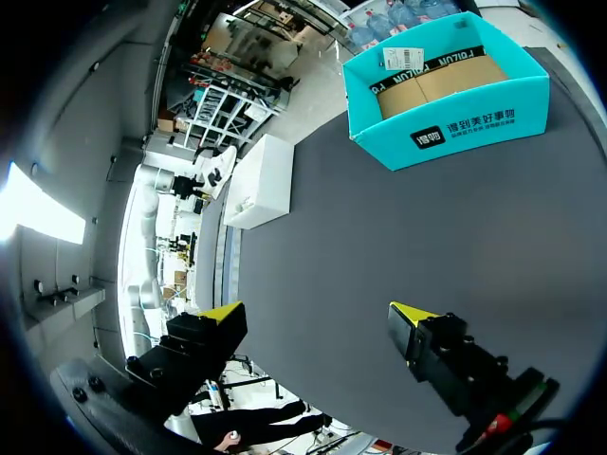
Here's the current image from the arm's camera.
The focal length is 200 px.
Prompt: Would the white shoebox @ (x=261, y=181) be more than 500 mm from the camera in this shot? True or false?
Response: true

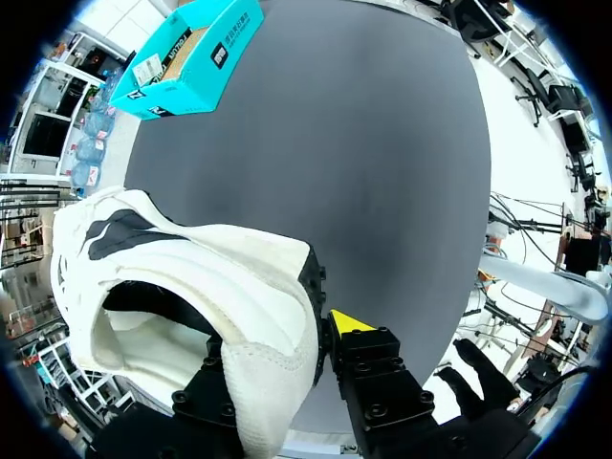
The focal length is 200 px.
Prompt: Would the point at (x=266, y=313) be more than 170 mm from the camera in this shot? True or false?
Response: false

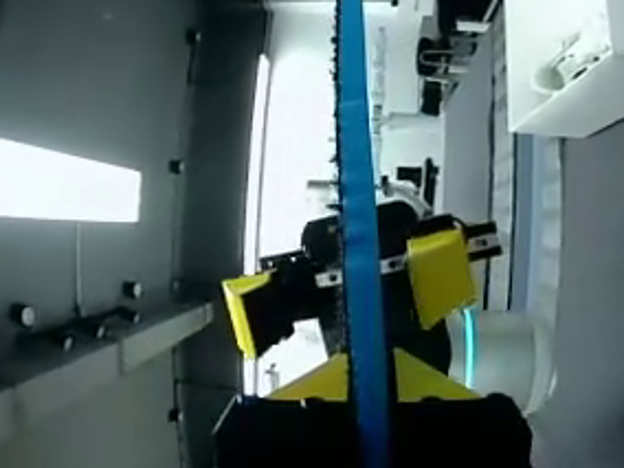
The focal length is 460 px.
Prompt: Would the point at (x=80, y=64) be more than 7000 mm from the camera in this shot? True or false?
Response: false

